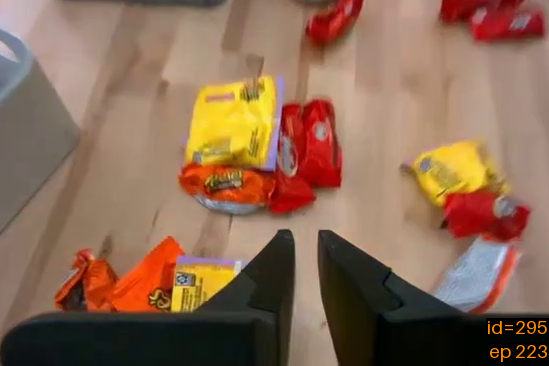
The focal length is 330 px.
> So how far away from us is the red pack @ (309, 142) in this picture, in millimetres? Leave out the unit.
254
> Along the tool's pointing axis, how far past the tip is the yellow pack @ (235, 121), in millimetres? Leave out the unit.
159
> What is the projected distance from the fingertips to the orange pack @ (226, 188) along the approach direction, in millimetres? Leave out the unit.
129
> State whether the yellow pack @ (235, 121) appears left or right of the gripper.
left
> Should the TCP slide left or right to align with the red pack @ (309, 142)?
right
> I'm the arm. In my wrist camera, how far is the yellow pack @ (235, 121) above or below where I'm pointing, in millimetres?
16 up
